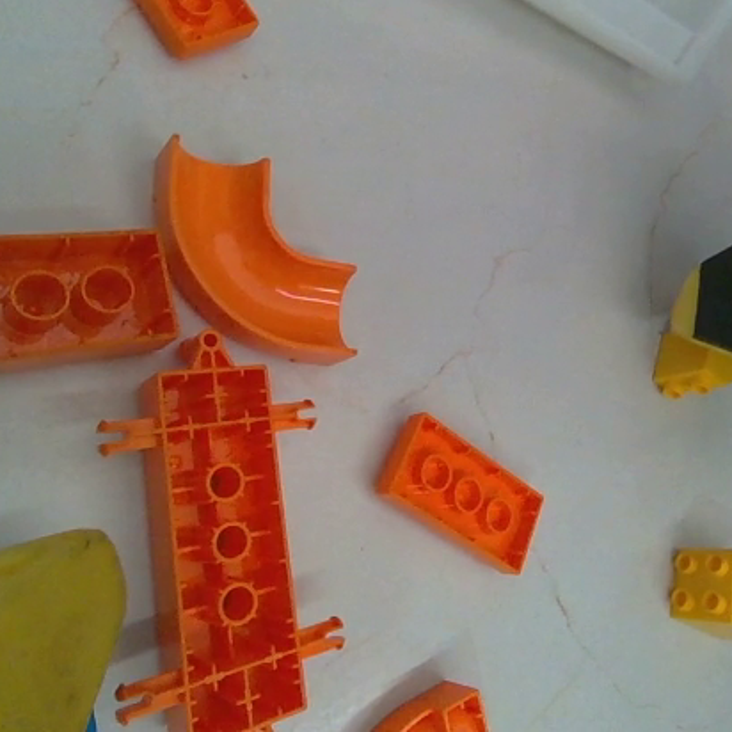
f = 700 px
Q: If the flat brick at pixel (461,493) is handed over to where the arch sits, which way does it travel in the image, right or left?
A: left
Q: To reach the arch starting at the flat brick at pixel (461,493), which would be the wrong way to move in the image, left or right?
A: right
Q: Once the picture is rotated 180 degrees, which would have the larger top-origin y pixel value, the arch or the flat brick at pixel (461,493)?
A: the arch
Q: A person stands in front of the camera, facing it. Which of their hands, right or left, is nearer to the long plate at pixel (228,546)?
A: right
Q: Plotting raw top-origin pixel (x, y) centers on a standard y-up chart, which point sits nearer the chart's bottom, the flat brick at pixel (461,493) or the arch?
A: the arch
